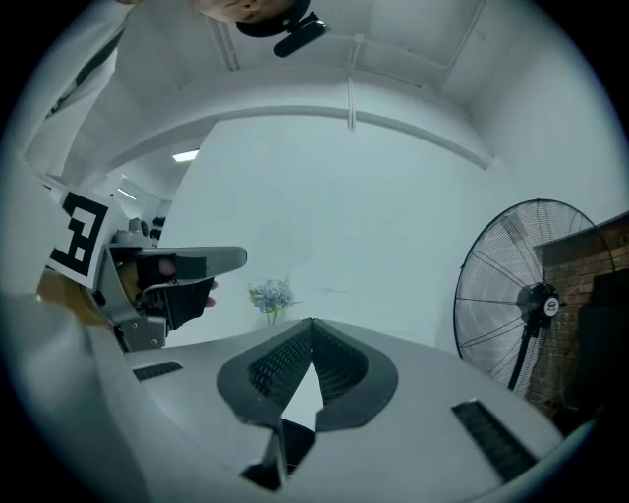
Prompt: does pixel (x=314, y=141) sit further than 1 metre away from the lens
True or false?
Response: False

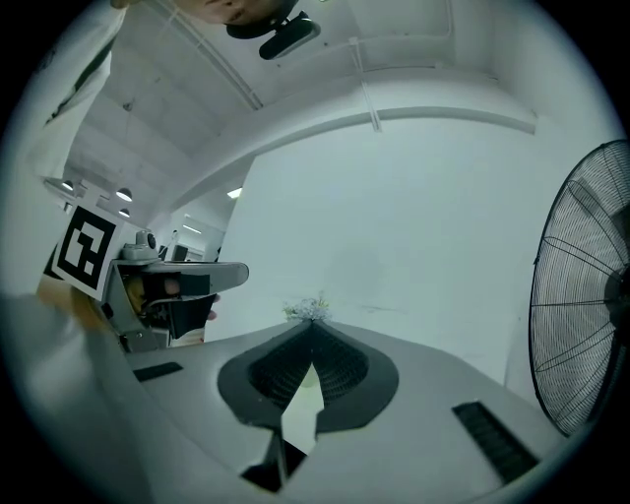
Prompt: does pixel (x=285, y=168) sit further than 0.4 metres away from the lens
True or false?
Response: True

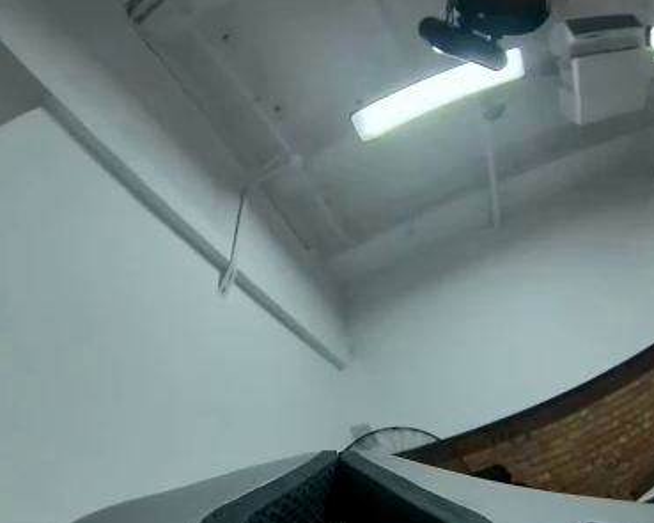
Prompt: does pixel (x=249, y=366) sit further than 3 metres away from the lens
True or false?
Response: False

